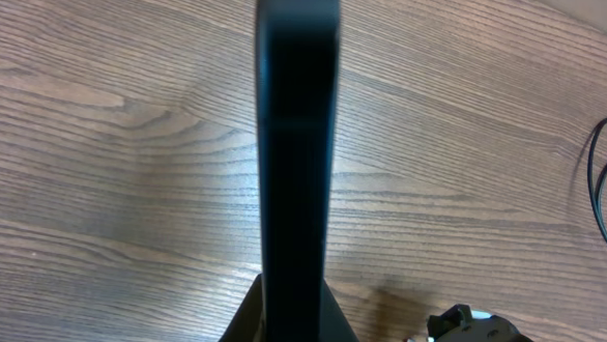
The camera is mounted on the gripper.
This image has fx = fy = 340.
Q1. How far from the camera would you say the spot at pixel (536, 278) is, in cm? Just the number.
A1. 40.9

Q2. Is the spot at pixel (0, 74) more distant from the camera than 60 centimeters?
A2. no

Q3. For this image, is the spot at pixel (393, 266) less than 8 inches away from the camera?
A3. no

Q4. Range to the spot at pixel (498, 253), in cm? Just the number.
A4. 39.4

